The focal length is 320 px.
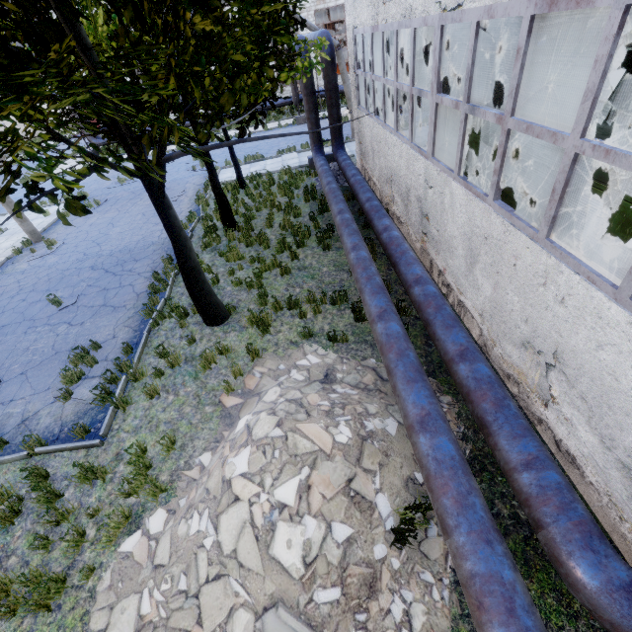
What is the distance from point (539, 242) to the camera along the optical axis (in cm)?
428

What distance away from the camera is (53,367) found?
27.2ft

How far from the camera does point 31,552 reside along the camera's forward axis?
5008 mm

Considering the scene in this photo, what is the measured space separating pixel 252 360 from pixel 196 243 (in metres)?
7.37

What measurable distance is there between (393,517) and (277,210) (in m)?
11.8

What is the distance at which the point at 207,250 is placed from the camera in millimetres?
11852

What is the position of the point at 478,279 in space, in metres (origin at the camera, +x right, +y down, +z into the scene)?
(3.11, -0.69, 6.05)

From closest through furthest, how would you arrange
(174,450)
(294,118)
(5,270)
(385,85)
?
(174,450)
(385,85)
(5,270)
(294,118)

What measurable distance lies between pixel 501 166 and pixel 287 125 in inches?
1021

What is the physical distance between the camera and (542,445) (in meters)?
3.78

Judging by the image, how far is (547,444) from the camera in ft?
16.1

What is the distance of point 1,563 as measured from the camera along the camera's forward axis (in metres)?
4.96

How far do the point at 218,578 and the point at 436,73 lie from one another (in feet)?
29.9

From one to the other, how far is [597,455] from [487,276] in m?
3.06

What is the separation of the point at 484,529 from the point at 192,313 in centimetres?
816

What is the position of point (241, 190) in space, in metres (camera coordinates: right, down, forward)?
(-3.85, -6.51, 16.33)

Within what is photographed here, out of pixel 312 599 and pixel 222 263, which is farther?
pixel 222 263

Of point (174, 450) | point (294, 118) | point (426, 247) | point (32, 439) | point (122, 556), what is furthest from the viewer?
point (294, 118)

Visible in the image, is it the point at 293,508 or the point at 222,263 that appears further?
the point at 222,263

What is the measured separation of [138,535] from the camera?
16.1ft

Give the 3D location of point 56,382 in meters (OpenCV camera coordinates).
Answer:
(-6.43, 1.65, 7.84)

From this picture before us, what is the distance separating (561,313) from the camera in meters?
4.09

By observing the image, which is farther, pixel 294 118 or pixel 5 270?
pixel 294 118
